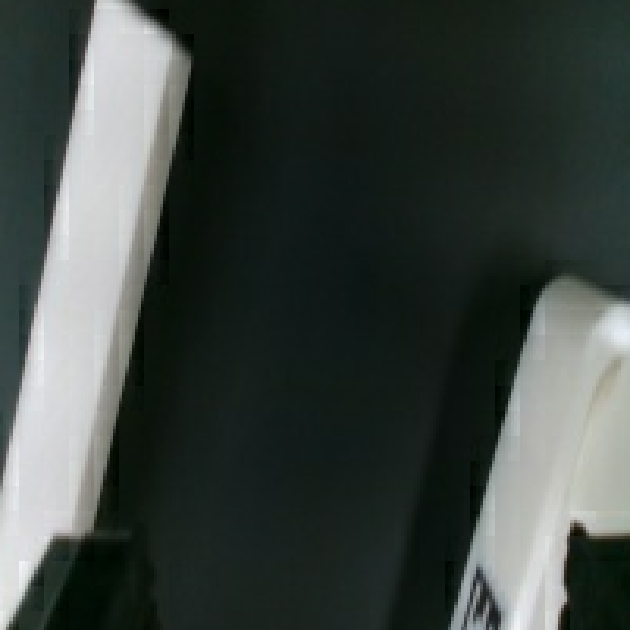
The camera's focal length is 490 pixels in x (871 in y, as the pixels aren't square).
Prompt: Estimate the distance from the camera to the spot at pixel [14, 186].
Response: About 0.163 m from the camera.

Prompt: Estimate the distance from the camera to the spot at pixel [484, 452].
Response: About 0.184 m from the camera.

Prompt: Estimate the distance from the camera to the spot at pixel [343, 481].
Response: About 0.181 m from the camera.

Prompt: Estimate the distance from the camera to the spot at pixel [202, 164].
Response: About 0.167 m from the camera.

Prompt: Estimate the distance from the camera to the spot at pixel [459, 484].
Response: About 0.184 m from the camera.

